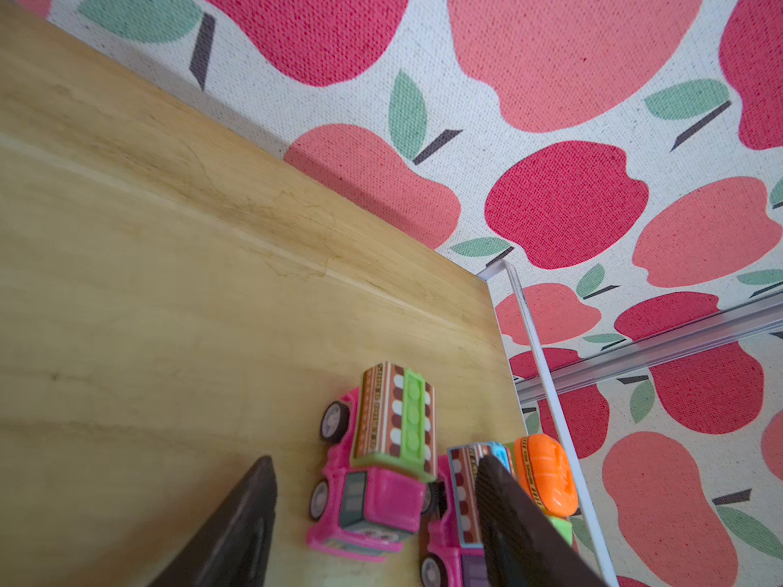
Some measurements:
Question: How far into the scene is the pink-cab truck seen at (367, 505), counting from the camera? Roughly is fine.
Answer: about 9 cm

